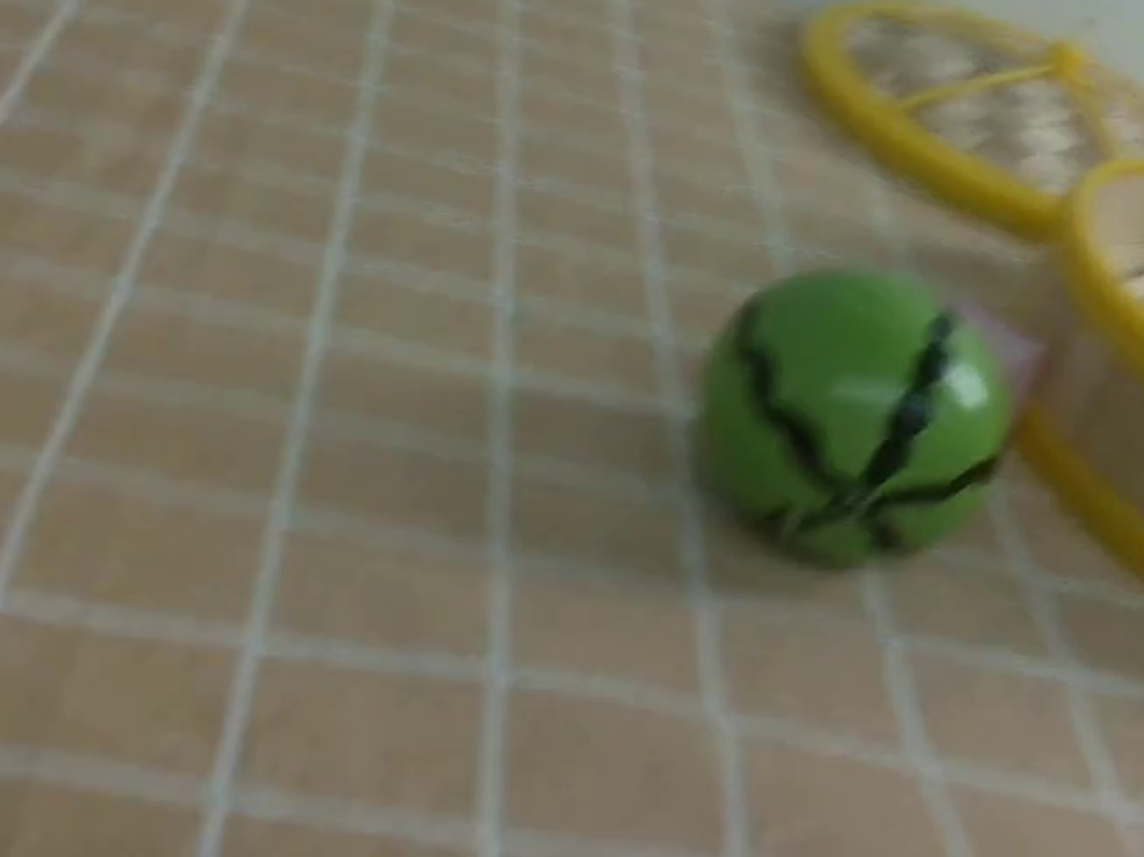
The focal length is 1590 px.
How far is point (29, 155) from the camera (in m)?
0.44
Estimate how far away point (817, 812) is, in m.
0.33
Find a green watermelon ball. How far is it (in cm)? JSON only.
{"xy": [852, 414], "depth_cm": 36.2}
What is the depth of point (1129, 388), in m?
0.44
